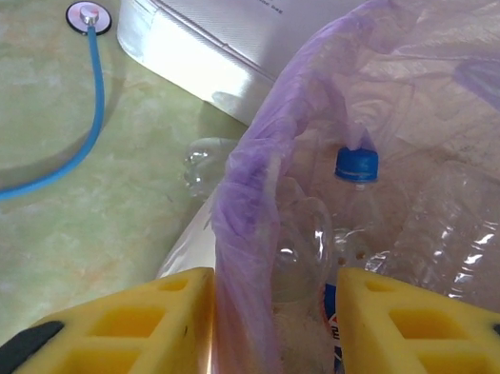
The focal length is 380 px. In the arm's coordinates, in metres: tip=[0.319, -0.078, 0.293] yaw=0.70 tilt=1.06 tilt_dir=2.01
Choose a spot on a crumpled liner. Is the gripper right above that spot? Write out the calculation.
Crumpled liner: pixel (252, 184)
Where the gripper would land: (137, 316)
Gap right in the picture ≈ -0.015 m (measured in the arm's xy plane; from this camera angle, the point appears right of the landing spot)
Gap up in the picture ≈ 0.012 m
Picture right, in the arm's axes = (cos(yaw), sin(yaw)) = (cos(0.70), sin(0.70)) = (0.765, 0.644)
Picture up, in the arm's axes = (-sin(yaw), cos(yaw)) = (-0.644, 0.765)
Move = gap right * picture right + gap up * picture up = -0.015 * (0.765, 0.644) + 0.012 * (-0.644, 0.765) = (-0.019, 0.000) m
Goal = tip + move = (0.319, -0.078) + (-0.019, 0.000) = (0.300, -0.078) m
Length of the move = sqrt((-0.019)^2 + 0.000^2) = 0.019 m
Lined up (within 0.02 m)? 0.019 < 0.02, so yes
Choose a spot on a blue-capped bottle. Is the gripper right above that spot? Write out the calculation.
Blue-capped bottle: pixel (357, 165)
Where the gripper would land: (137, 316)
Gap right in the picture ≈ 0.116 m
Gap up in the picture ≈ 0.099 m
Picture right, in the arm's axes = (cos(yaw), sin(yaw)) = (cos(0.70), sin(0.70)) = (0.765, 0.644)
Picture up, in the arm's axes = (-sin(yaw), cos(yaw)) = (-0.644, 0.765)
Move = gap right * picture right + gap up * picture up = 0.116 * (0.765, 0.644) + 0.099 * (-0.644, 0.765) = (0.025, 0.150) m
Goal = tip + move = (0.319, -0.078) + (0.025, 0.150) = (0.344, 0.072) m
Length of the move = sqrt(0.025^2 + 0.150^2) = 0.152 m
Lined up (within 0.02 m)? 0.152 >= 0.02, so no
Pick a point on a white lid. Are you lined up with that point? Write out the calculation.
White lid: pixel (243, 2)
Where the gripper would land: (137, 316)
Gap right in the picture ≈ 0.040 m
Gap up in the picture ≈ 0.301 m
Picture right, in the arm's axes = (cos(yaw), sin(yaw)) = (cos(0.70), sin(0.70)) = (0.765, 0.644)
Picture up, in the arm's axes = (-sin(yaw), cos(yaw)) = (-0.644, 0.765)
Move = gap right * picture right + gap up * picture up = 0.040 * (0.765, 0.644) + 0.301 * (-0.644, 0.765) = (-0.163, 0.256) m
Goal = tip + move = (0.319, -0.078) + (-0.163, 0.256) = (0.156, 0.178) m
Length of the move = sqrt((-0.163)^2 + 0.256^2) = 0.303 m
Lined up (within 0.02 m)? 0.303 >= 0.02, so no
